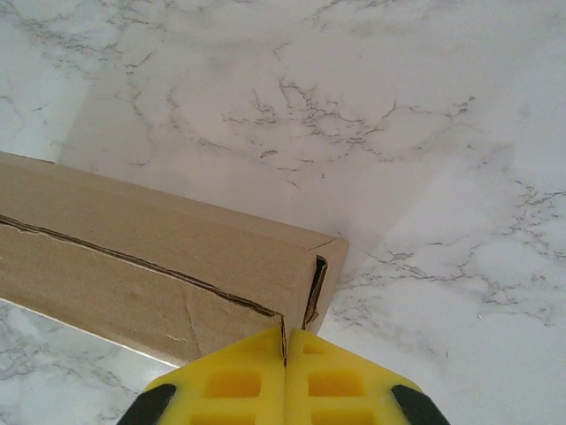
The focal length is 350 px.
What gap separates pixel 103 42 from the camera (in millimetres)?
327

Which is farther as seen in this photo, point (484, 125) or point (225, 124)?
point (225, 124)

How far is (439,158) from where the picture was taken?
0.841 feet

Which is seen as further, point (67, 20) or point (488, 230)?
point (67, 20)

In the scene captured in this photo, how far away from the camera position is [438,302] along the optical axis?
25.0cm

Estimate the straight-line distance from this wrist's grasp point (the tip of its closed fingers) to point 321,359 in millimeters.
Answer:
21

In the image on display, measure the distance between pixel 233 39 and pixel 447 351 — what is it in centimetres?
30.0

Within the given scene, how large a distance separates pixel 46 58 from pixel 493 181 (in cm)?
41.6

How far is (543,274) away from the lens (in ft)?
0.777

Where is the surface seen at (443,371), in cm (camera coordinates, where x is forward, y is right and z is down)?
(24.6, 11.5, 11.1)

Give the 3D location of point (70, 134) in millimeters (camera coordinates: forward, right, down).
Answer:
(328, -202, -77)

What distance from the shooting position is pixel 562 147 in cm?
23.9

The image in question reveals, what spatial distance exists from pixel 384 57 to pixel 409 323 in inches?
8.00

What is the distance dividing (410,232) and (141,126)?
0.247m

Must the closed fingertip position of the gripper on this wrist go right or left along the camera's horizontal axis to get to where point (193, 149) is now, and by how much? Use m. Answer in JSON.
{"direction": "left", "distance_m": 0.078}

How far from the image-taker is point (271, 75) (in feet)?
0.946

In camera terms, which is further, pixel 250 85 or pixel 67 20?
pixel 67 20

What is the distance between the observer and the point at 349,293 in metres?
0.264

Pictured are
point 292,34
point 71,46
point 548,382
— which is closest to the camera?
point 548,382

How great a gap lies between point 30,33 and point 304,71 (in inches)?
11.24

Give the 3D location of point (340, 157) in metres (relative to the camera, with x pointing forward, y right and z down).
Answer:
(0.272, 0.045, -0.045)

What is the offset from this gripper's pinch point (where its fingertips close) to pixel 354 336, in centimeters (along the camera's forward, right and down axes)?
(16.8, 5.3, 5.4)

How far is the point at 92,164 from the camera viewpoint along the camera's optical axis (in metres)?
0.320

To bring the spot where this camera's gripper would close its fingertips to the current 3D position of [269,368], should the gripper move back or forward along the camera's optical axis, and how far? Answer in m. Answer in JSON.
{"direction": "back", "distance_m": 0.023}

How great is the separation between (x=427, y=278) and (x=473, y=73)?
155 millimetres

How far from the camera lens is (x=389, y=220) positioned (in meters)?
0.261

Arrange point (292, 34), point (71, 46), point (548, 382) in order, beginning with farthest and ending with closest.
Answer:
point (71, 46)
point (292, 34)
point (548, 382)
